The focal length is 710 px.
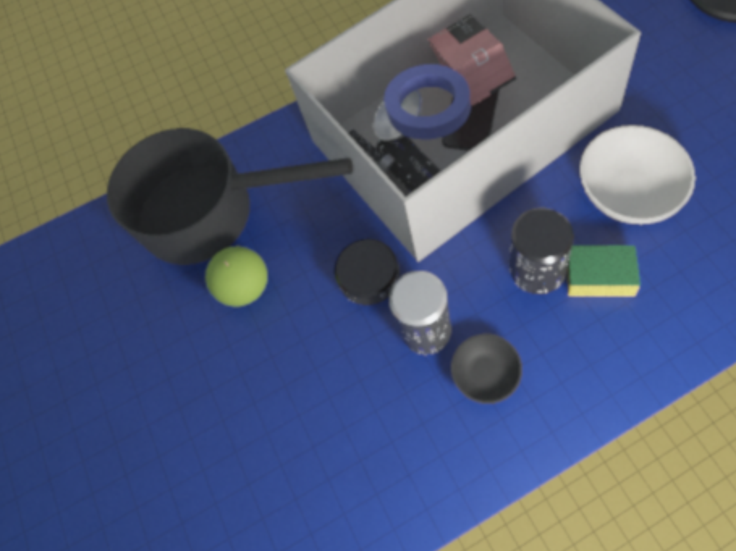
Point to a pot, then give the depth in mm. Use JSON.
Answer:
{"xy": [188, 188], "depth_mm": 1064}

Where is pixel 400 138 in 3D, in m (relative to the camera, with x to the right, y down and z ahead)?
(0.046, -0.195, 0.984)

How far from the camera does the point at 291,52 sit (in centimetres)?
216.5

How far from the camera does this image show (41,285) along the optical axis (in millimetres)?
1041

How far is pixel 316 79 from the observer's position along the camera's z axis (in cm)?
95.9

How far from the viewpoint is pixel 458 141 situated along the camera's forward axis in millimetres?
1017

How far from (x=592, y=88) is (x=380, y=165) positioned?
0.30 metres

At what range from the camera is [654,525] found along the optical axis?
4.969 feet

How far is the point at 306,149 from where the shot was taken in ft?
3.49

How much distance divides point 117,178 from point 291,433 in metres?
0.42

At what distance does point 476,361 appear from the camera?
2.944 ft

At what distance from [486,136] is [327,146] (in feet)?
0.76

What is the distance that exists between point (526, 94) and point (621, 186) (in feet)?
0.68

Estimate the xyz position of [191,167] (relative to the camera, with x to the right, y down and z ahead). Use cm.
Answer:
(-26.4, -16.6, 107.8)

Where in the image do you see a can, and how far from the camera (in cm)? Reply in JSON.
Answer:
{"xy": [541, 249], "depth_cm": 82.7}

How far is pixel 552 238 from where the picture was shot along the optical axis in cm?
83.0

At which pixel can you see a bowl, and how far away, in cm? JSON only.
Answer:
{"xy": [636, 175], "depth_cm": 96.1}
